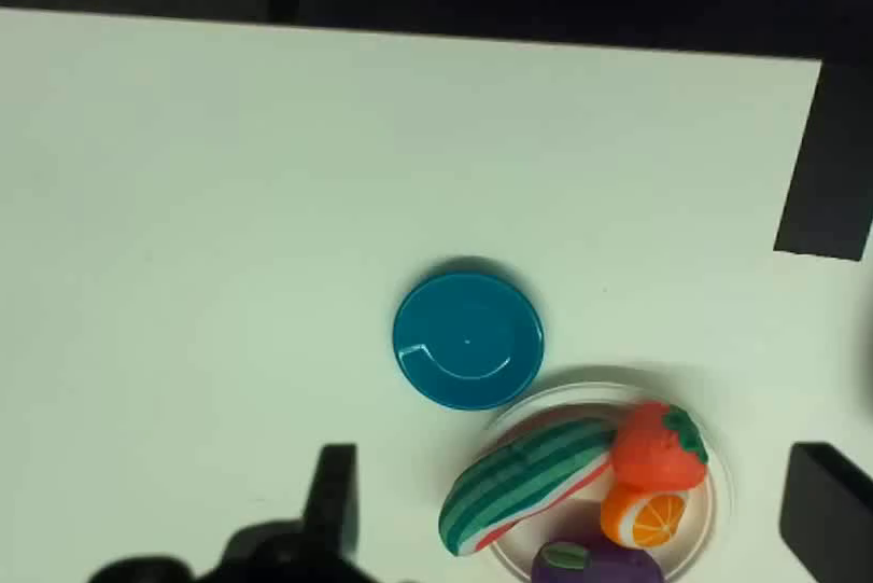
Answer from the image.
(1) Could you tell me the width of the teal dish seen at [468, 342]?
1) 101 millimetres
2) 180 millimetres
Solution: 1)
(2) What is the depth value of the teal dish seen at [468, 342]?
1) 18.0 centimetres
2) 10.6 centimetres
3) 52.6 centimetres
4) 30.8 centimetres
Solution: 3)
